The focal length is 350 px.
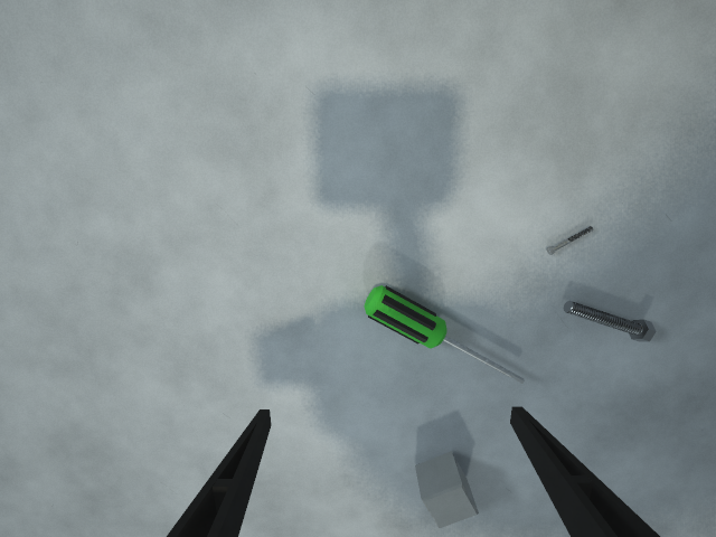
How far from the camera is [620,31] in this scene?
17.6 centimetres

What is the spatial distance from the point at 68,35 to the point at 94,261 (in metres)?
0.12

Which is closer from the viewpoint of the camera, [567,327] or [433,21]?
[433,21]

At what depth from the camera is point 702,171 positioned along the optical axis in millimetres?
195

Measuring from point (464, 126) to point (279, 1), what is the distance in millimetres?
113

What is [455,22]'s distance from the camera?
17.5 centimetres

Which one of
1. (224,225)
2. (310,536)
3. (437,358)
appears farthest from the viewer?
(310,536)

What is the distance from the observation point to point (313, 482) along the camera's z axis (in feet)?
0.86

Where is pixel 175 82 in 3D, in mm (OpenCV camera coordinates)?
(-96, -98, 183)

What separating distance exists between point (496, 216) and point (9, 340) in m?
0.32

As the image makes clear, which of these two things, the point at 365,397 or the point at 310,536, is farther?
the point at 310,536

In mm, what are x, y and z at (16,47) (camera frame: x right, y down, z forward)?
(-175, -113, 179)

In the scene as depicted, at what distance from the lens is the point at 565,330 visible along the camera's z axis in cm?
22.4

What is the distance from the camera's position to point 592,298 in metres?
0.22

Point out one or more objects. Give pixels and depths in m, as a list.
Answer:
- cube [445,490]: 0.226 m
- screwdriver [417,323]: 0.201 m
- bolt [568,241]: 0.203 m

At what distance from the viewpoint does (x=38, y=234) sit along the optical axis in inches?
8.14

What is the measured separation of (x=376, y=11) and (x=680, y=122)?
17.3 cm

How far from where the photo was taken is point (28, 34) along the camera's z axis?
0.18 metres
